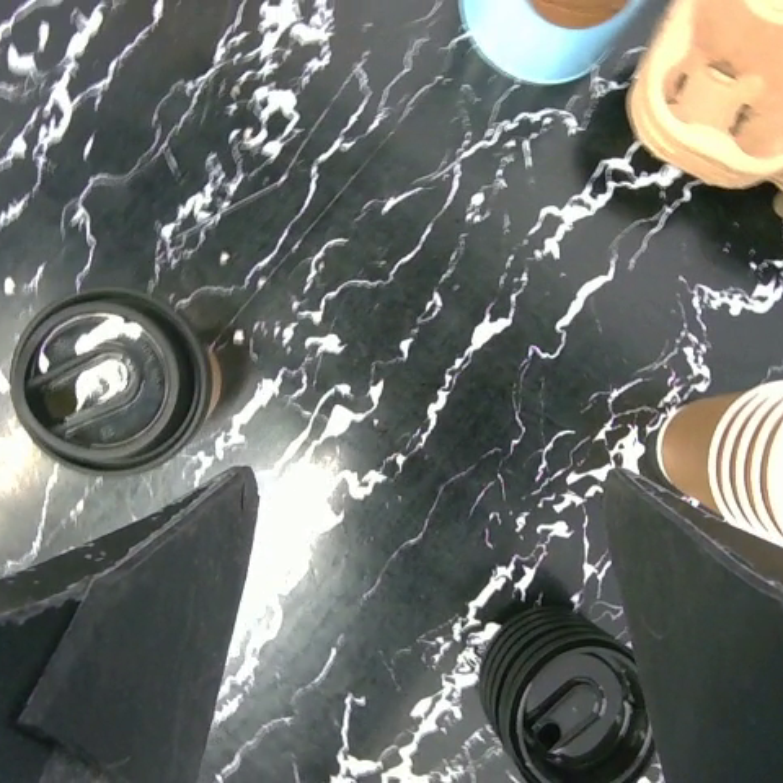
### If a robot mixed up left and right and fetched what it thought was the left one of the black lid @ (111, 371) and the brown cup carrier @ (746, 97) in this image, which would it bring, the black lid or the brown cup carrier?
the brown cup carrier

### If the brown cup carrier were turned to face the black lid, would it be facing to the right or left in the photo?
left

